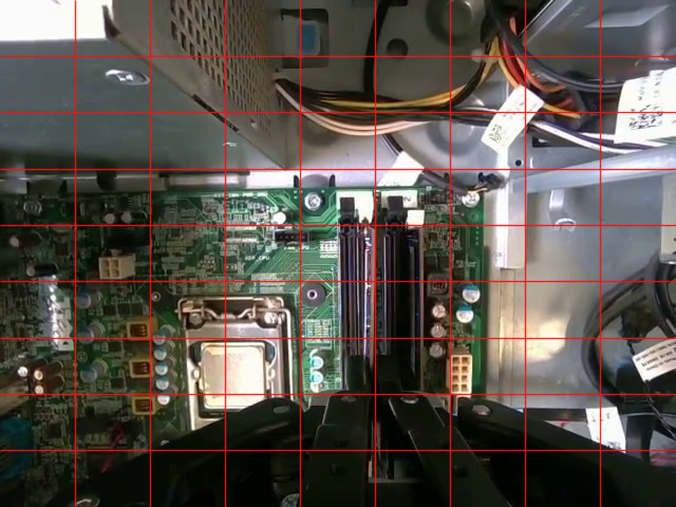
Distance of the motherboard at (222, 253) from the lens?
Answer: about 0.196 metres
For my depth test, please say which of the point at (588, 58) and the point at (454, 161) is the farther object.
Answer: the point at (454, 161)
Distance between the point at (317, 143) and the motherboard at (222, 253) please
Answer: about 0.069 metres
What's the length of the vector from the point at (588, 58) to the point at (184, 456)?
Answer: about 0.192 metres
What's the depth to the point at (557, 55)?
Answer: about 0.158 metres
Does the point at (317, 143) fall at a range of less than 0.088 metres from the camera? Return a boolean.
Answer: false
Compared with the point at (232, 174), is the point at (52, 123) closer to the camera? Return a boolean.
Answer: true
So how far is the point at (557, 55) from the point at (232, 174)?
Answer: about 0.145 metres
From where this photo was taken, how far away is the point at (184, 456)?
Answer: about 0.087 metres
